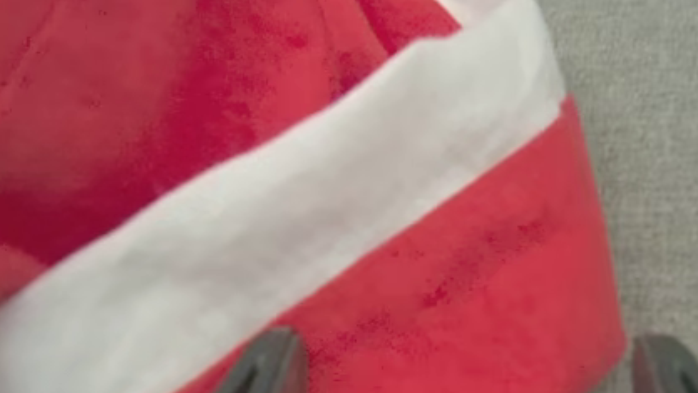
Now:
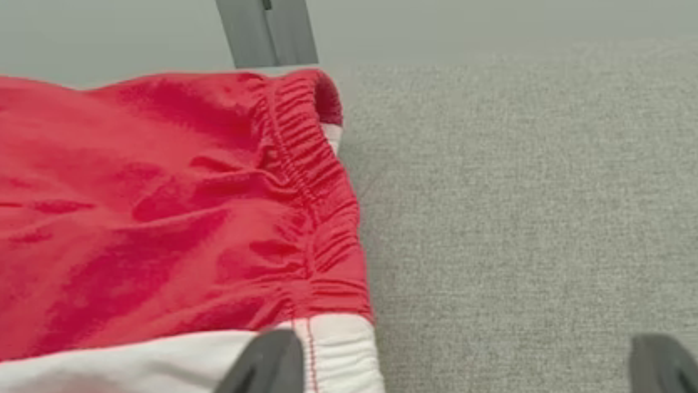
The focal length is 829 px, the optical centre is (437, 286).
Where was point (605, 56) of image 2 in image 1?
out of view
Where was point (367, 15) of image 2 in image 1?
out of view
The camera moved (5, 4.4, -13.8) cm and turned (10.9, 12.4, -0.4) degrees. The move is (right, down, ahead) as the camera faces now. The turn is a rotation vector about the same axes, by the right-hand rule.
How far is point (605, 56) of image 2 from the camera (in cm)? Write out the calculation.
Same point in image 1: out of view, so can't triangulate
Depth by eye ~ 40.4 cm
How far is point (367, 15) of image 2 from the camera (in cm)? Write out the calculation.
Same point in image 1: out of view, so can't triangulate
Depth by eye ~ 71.6 cm
